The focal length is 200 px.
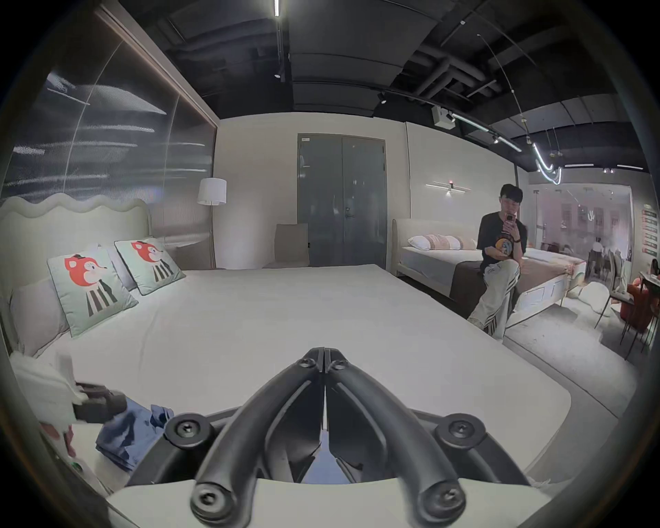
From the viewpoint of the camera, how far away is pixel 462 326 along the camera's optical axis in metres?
0.528

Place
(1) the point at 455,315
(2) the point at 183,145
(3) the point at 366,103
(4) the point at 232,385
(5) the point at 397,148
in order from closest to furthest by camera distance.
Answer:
(4) the point at 232,385 → (1) the point at 455,315 → (2) the point at 183,145 → (3) the point at 366,103 → (5) the point at 397,148

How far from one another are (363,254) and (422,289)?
3.742 ft

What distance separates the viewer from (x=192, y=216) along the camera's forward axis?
207.8 cm

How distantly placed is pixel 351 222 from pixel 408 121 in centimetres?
226.0

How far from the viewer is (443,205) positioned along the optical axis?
10.210 ft

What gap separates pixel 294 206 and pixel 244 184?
0.864 metres

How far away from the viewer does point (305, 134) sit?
262.4cm

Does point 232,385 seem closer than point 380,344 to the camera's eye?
Yes

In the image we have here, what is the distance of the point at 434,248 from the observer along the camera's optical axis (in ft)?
8.438

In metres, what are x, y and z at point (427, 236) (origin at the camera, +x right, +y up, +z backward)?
(1.481, 0.436, -2.710)

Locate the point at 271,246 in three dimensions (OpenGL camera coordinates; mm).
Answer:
(-890, 276, -2890)

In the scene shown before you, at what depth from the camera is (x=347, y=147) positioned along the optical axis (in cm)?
275.0

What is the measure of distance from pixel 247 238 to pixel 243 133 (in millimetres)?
1756

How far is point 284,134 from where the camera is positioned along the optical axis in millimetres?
2584

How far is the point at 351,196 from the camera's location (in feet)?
9.567

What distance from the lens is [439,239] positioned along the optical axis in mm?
2659

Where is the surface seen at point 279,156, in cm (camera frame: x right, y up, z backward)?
(-77.0, 166.9, -265.1)

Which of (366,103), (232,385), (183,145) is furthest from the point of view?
(366,103)

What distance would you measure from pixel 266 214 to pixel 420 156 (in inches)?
111.23

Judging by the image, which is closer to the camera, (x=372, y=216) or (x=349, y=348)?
(x=349, y=348)

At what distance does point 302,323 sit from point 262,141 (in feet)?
10.017
